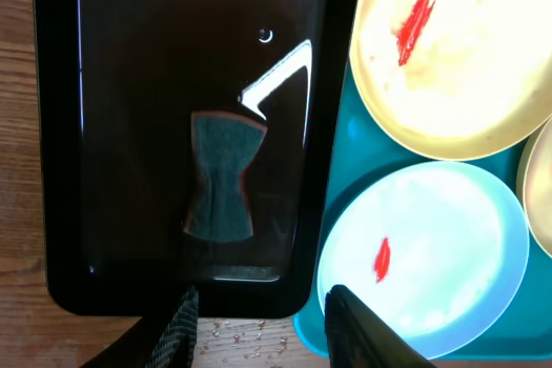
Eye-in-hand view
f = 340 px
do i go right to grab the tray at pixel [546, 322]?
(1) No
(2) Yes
2
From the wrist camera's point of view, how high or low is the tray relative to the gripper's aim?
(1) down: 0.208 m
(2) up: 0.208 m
1
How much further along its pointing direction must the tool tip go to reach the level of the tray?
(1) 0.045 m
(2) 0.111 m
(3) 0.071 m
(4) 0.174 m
4
